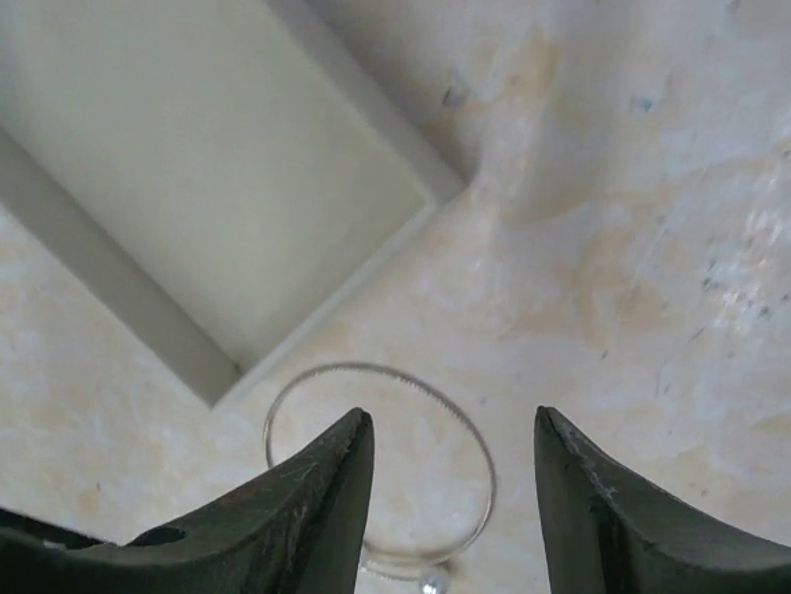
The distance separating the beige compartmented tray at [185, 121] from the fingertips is fifteen centimetres.
